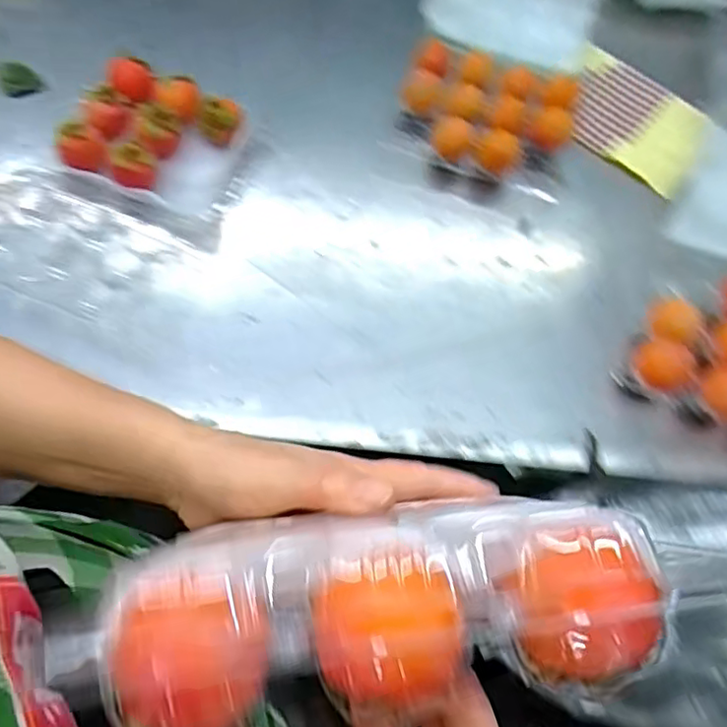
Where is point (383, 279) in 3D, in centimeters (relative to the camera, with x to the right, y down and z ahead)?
(1.9, -8.2, 58.0)

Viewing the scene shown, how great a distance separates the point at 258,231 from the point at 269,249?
0.096 feet

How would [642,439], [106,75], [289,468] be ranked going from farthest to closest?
1. [106,75]
2. [642,439]
3. [289,468]

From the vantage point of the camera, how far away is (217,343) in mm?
553

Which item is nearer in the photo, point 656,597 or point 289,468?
point 656,597

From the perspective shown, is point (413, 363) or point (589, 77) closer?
point (413, 363)

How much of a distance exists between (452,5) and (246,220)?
1.240 feet

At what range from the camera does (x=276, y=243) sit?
59.6 centimetres

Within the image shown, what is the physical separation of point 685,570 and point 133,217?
607 millimetres

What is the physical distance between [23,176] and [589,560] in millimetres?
641

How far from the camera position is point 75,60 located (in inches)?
26.59

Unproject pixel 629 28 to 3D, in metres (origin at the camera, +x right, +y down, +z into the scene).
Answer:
(0.342, -0.432, 0.781)

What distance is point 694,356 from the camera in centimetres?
54.9

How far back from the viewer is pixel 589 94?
2.219 feet

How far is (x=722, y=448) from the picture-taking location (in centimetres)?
54.9

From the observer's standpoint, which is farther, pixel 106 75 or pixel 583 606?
pixel 106 75

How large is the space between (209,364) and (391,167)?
0.931ft

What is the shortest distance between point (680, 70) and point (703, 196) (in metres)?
0.270

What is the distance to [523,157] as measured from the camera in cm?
63.5

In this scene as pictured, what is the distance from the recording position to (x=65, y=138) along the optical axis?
583 mm

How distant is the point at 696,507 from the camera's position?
525 mm

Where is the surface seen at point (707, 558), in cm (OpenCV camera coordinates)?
(29.8, 16.9, 52.3)

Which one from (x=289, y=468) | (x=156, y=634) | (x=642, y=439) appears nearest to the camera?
(x=156, y=634)
